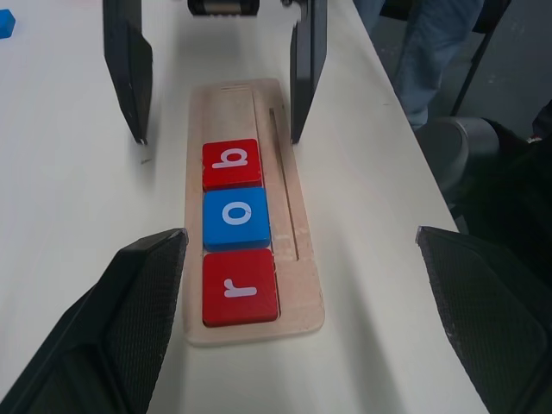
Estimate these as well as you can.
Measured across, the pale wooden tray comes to 5.6 cm.
